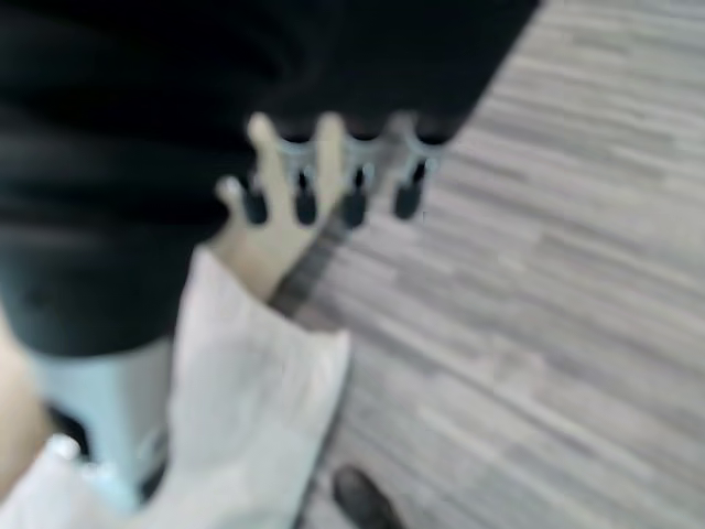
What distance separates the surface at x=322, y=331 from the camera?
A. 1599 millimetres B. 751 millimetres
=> B
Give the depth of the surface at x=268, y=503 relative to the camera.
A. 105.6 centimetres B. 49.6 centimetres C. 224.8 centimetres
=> B
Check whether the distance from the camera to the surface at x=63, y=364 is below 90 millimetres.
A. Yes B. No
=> A
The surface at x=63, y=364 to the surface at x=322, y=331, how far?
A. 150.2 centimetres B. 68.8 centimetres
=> B
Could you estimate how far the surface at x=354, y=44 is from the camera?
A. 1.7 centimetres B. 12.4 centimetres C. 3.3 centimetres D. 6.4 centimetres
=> D
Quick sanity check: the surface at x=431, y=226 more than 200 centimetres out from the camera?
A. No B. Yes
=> A
